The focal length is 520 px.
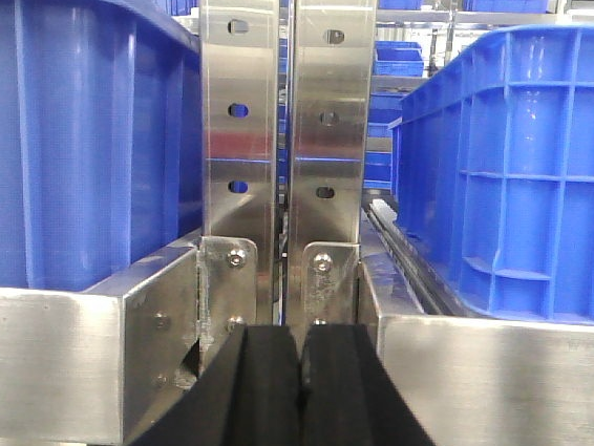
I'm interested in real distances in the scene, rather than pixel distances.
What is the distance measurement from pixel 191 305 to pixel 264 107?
0.14 metres

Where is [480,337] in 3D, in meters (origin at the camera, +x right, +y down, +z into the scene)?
(0.084, 0.052, 0.243)

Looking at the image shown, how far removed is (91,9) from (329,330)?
222mm

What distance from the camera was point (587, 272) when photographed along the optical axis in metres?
0.30

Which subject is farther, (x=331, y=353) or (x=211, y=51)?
(x=211, y=51)

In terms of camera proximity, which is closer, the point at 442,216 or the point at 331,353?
the point at 331,353

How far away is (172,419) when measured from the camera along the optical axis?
8.1cm

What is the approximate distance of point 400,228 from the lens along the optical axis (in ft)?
2.03

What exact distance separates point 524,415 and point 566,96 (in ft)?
0.56

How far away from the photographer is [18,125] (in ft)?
0.86

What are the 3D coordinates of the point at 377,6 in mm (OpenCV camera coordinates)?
(51, -139, 334)

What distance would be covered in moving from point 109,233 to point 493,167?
0.750 feet

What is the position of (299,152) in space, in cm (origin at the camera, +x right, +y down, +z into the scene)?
(0.1, -4.7, 34.8)

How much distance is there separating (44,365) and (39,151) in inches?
4.20

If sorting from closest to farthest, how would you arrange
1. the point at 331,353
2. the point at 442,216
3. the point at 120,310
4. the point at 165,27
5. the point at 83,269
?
1. the point at 331,353
2. the point at 120,310
3. the point at 83,269
4. the point at 165,27
5. the point at 442,216

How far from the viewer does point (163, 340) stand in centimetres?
30.5

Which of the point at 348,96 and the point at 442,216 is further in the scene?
the point at 442,216

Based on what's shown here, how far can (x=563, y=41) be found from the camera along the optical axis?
0.28 m

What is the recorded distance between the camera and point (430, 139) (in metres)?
0.49

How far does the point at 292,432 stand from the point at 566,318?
267 mm

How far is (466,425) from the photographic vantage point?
0.25 metres

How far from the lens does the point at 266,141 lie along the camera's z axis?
0.34 metres

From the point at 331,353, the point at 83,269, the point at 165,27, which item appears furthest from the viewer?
the point at 165,27
